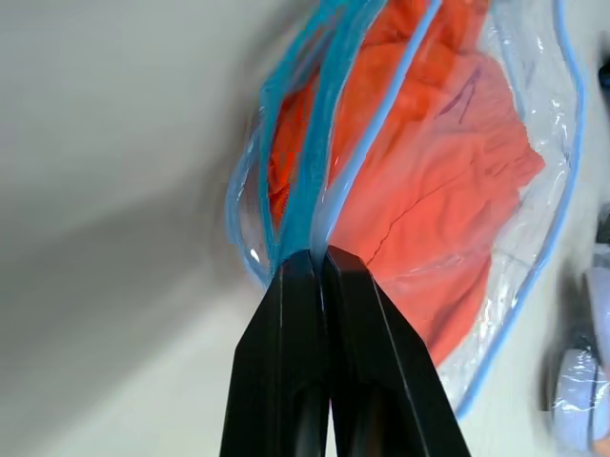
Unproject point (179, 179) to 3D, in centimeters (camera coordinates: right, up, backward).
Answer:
(-4.2, 1.7, -13.2)

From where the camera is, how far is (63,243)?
108mm

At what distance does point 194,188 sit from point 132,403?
7.4 cm

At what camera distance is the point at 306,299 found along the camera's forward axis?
70 millimetres

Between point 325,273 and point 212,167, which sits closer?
point 325,273

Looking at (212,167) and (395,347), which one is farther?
(212,167)

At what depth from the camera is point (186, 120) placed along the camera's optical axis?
13.4 cm

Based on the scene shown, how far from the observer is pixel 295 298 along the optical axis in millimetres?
70

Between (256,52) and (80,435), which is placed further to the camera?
(256,52)

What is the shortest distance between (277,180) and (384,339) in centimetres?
7.6

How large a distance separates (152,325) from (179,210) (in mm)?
39

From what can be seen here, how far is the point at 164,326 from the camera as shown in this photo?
0.13m

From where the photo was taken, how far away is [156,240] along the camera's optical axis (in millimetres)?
125

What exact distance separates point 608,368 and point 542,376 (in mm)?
53

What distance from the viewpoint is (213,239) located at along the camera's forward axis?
0.454ft

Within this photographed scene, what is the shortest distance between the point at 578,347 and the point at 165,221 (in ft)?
1.34

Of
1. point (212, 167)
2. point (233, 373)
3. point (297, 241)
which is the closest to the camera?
point (233, 373)

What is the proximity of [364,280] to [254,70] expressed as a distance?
0.11 m

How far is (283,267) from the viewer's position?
81mm

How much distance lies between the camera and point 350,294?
7.1 centimetres

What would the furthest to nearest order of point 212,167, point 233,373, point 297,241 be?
point 212,167 → point 297,241 → point 233,373

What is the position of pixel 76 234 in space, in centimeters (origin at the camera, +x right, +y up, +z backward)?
(-6.6, -0.2, -11.0)

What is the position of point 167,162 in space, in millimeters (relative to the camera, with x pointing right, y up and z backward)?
(-46, 23, -129)
